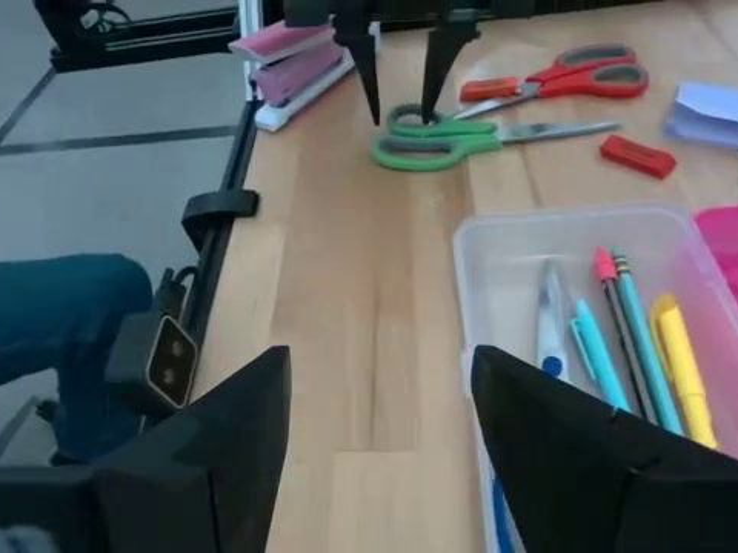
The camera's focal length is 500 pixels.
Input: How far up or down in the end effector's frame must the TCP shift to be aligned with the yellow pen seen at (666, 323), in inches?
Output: 2.4 down
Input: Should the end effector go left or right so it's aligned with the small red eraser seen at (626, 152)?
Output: right
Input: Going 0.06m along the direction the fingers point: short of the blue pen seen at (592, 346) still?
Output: Yes
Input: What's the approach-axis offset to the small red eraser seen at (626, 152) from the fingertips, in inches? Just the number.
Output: 11.0
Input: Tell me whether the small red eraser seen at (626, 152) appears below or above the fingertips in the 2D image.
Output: Above
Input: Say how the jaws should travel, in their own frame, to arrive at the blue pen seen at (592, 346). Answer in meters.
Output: 0.133 to the right; 0.076 down; 0.149 forward
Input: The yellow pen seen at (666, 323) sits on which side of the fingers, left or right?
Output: right
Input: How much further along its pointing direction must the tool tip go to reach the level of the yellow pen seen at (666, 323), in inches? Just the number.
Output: 5.7
